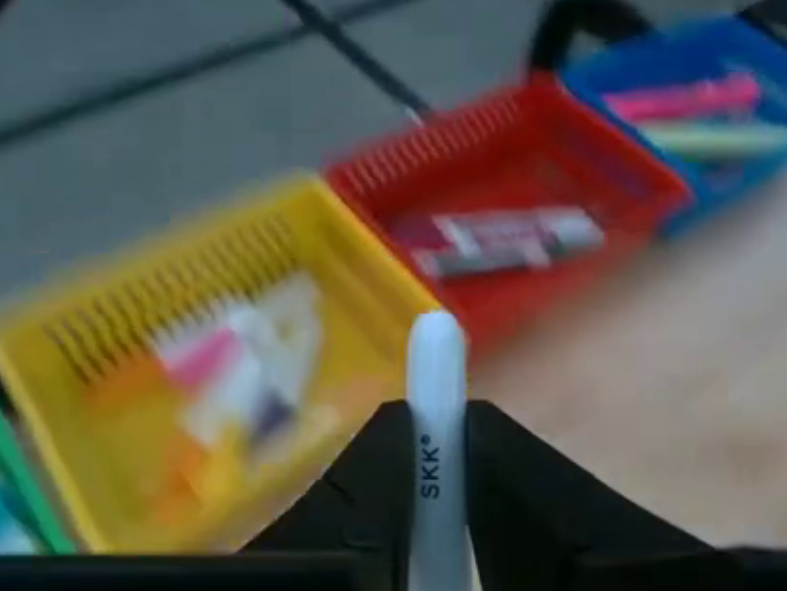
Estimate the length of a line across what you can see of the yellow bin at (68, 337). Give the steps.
Real size ≈ 15.3 cm
Opposite edges: (44, 463), (417, 281)
Size in the image = √((417 - 44)² + (463 - 281)²) = 415 px
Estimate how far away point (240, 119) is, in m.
1.691
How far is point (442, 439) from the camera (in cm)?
9.4
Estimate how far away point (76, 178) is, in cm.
151.8
